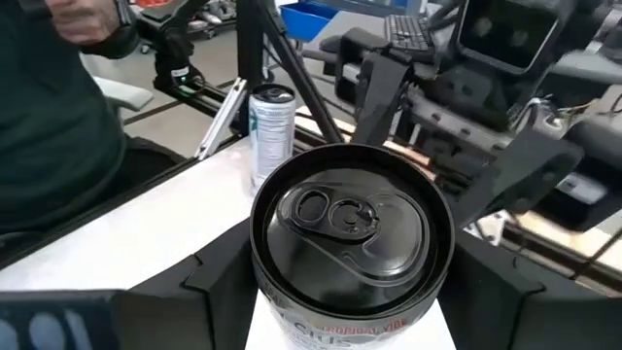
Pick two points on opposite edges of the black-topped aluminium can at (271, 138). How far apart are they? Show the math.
Physical size ≈ 5.3 cm
Edges: (251, 138), (293, 138)
Size in the image = 293 - 251 = 42 px
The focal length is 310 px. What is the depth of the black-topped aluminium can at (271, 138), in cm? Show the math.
Depth = focal length · physical size / size in the image = 310 · 5.3 / 42 = 39.1 cm
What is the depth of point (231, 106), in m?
0.527
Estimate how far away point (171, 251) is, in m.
0.373
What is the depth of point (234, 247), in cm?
7.8
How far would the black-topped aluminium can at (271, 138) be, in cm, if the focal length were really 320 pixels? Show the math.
Depth = focal length · physical size / size in the image = 320 · 5.3 / 42 = 40.4 cm
